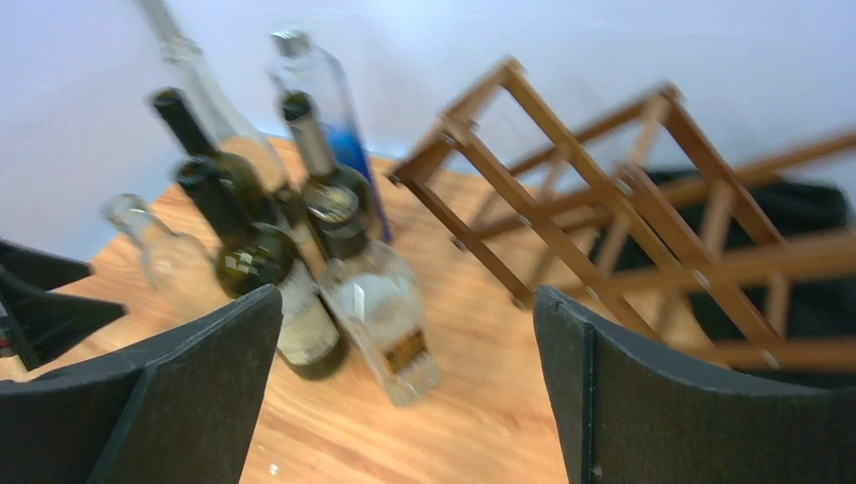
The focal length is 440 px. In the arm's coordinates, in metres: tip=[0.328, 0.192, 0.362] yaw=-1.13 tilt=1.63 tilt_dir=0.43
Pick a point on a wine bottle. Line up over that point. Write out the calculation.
Wine bottle: at (259, 261)
Spot straight below the gripper: below the image
Error right in the image ≈ -0.151 m
Error up in the image ≈ 0.150 m
Image right, in the arm's axes = (cos(yaw), sin(yaw)) = (cos(-1.13), sin(-1.13)) = (0.427, -0.904)
Image up, in the arm's axes = (-sin(yaw), cos(yaw)) = (0.904, 0.427)
Move = error right · image right + error up · image up = -0.151 · (0.427, -0.904) + 0.150 · (0.904, 0.427) = (0.071, 0.201) m
Goal = tip + move = (0.328, 0.192) + (0.071, 0.201) = (0.399, 0.393) m
Length of the move = √(0.071² + 0.201²) = 0.213 m
Lined up already (within 0.02 m)? 0.213 ≥ 0.02, so no
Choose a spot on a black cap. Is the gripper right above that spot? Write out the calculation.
Black cap: at (200, 182)
Spot straight below the gripper: below the image
Error right in the image ≈ -0.158 m
Error up in the image ≈ 0.150 m
Image right, in the arm's axes = (cos(yaw), sin(yaw)) = (cos(-1.13), sin(-1.13)) = (0.427, -0.904)
Image up, in the arm's axes = (-sin(yaw), cos(yaw)) = (0.904, 0.427)
Move = error right · image right + error up · image up = -0.158 · (0.427, -0.904) + 0.150 · (0.904, 0.427) = (0.068, 0.207) m
Goal = tip + move = (0.328, 0.192) + (0.068, 0.207) = (0.396, 0.399) m
Length of the move = √(0.068² + 0.207²) = 0.218 m
Lined up (within 0.02 m)? 0.218 ≥ 0.02, so no
